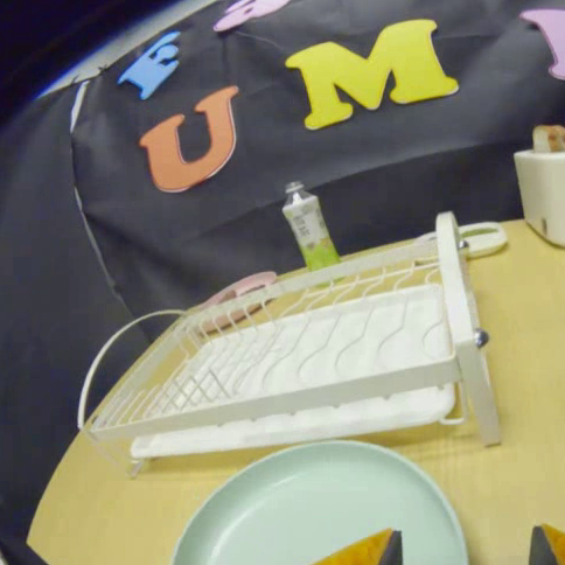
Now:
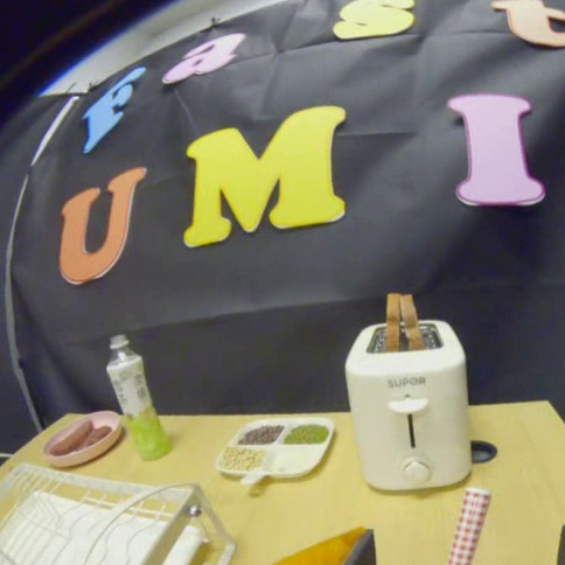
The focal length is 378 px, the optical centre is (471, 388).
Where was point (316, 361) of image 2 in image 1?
[456, 196]
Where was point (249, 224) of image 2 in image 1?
[371, 104]
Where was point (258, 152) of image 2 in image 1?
[363, 54]
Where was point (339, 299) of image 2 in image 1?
[471, 145]
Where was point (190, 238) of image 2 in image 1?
[312, 123]
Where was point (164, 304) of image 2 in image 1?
[291, 176]
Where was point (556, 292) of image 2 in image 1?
out of view
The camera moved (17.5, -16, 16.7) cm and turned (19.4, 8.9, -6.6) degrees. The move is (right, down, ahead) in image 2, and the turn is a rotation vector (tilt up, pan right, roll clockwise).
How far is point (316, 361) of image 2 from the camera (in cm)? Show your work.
Match in image 1: (456, 196)
Lens distortion: too large to triangulate
Depth ≈ 65.9 cm
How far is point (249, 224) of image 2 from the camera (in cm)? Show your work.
Match in image 1: (371, 104)
Lens distortion: too large to triangulate
Depth ≈ 54.8 cm
